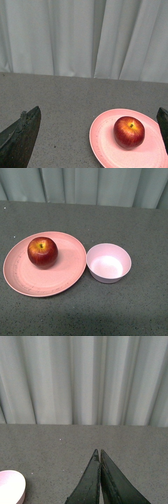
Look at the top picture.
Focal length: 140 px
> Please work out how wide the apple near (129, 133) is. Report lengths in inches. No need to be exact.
Around 3in.
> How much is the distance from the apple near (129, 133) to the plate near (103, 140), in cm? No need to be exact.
Around 9cm.
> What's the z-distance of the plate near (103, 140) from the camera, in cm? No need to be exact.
Around 39cm.
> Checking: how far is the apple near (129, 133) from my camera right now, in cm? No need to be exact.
Around 34cm.
